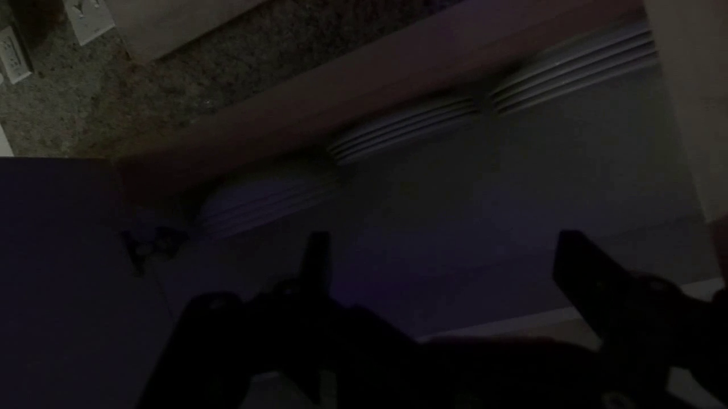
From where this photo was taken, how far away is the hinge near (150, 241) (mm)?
574 millimeters
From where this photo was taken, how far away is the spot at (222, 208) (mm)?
574 millimeters
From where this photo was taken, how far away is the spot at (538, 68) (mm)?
434 millimeters
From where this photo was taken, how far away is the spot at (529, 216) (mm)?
671 millimeters
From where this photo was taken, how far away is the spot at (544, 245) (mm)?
675 millimeters
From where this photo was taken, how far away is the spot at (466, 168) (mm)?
677 millimeters
